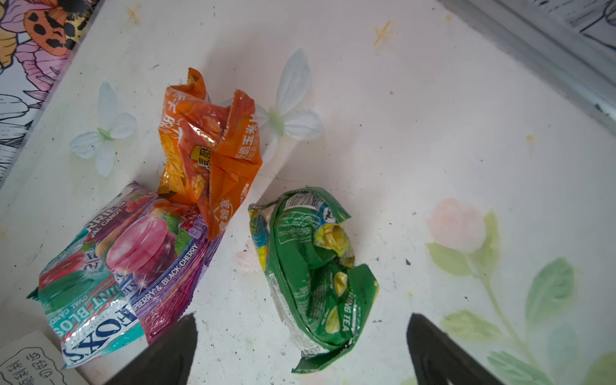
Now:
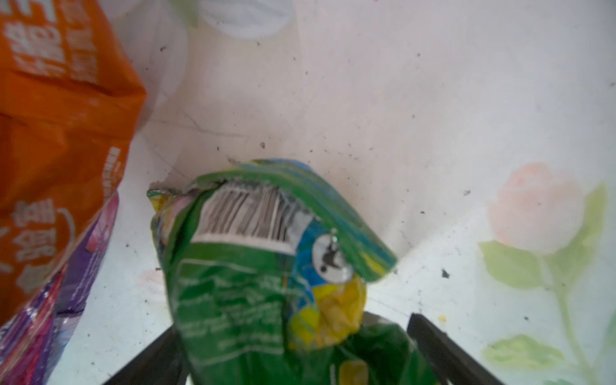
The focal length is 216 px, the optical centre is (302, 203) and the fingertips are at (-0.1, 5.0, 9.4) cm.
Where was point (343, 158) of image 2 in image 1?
[346, 193]
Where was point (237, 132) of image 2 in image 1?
[295, 180]
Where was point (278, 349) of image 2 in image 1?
[311, 239]
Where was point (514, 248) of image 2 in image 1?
[448, 248]
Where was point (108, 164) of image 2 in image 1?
[243, 190]
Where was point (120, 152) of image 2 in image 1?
[248, 185]
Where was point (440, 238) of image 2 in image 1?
[402, 240]
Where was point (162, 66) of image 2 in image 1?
[265, 151]
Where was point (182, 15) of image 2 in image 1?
[276, 132]
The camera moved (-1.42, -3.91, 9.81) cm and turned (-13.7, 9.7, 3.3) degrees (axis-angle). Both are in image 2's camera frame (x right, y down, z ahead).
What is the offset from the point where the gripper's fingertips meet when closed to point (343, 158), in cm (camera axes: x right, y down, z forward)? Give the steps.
Match in image 1: (346, 193)
Lens distortion: small
Without the rotation = (346, 193) rotated by (13.7, -9.7, -3.3) degrees = (308, 139)
Parallax in x = 308 - 343 = -35 px
Pixels from centre = 308 - 302 = 6 px
Depth = (focal length * move right - pixels from centre * move ahead) / parallax = (216 * (-1.42) - 6 * 9.81) / (-35) = (-306.72 - 58.86) / (-35) = -365.58 / (-35) = 10.4 cm
Right of the camera = (x - centre x) * depth / focal length = (343 - 302) * 10.4 / 216 = 2.0 cm
Down from the camera = (y - centre y) * depth / focal length = (158 - 203) * 10.4 / 216 = -2.2 cm
Offset = (right, down, depth) - fingertips = (2.0, -2.2, 10.4) - (-0.1, 5.0, 9.4) = (2.1, -7.2, 1.0) cm
Would the fingertips close on that exact spot? no
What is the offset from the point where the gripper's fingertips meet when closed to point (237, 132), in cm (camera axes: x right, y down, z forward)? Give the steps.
Match in image 1: (295, 180)
Lens distortion: small
Without the rotation = (295, 180) rotated by (13.7, -9.7, -3.3) degrees = (253, 126)
Parallax in x = 253 - 237 = 16 px
Pixels from centre = 253 - 302 = -49 px
Depth = (focal length * move right - pixels from centre * move ahead) / parallax = (216 * (-1.42) - (-49) * 9.81) / 16 = (-306.72 - (-480.69)) / 16 = 173.97 / 16 = 10.9 cm
Right of the camera ~ -3.3 cm
Down from the camera ~ -3.4 cm
Offset = (right, down, depth) - fingertips = (-3.3, -3.4, 10.9) - (-0.1, 5.0, 9.4) = (-3.2, -8.4, 1.5) cm
Would the fingertips close on that exact spot? no
